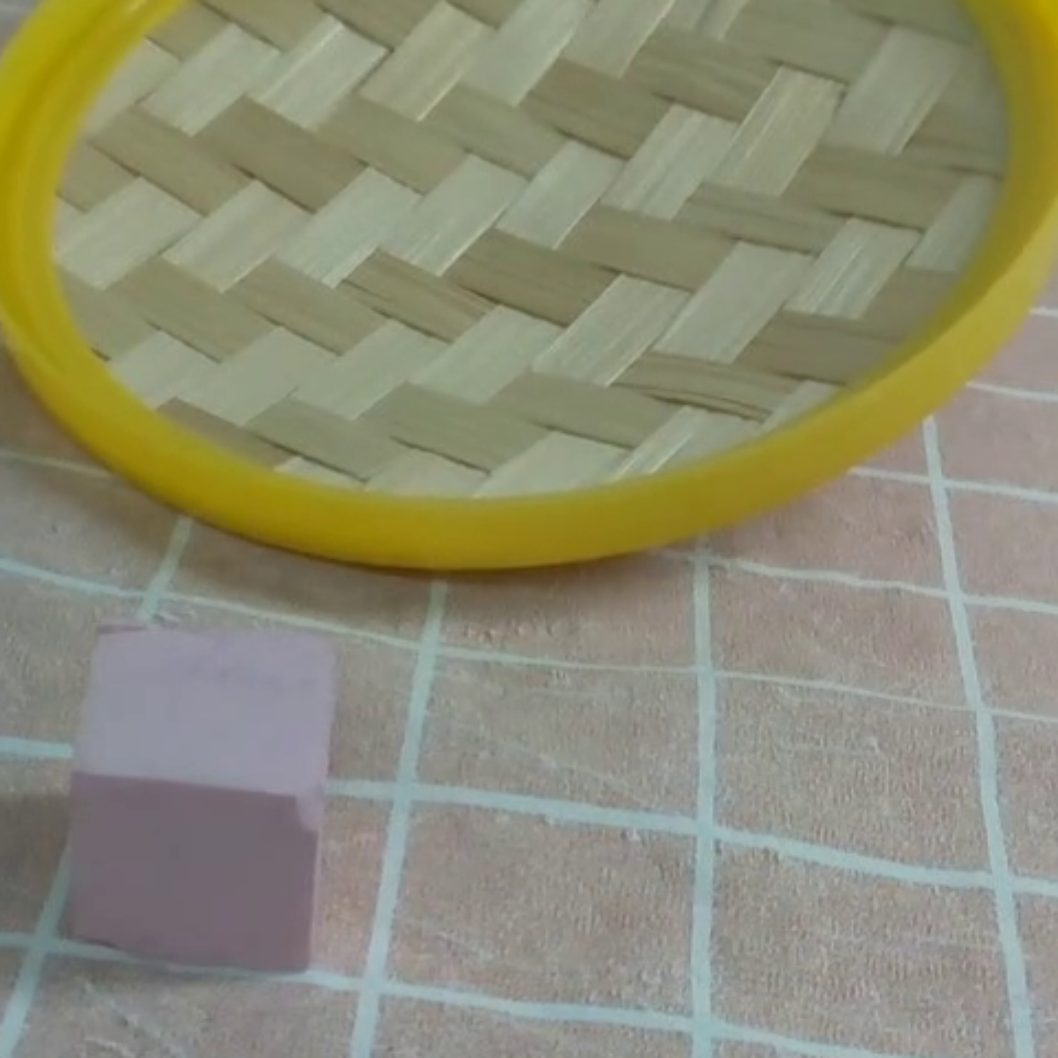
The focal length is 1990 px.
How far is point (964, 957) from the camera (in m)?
0.305
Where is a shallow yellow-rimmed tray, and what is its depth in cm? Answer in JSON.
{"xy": [487, 271], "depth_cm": 41.5}
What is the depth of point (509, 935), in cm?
29.8
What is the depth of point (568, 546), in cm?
35.2
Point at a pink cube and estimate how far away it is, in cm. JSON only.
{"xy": [214, 700], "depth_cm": 27.7}
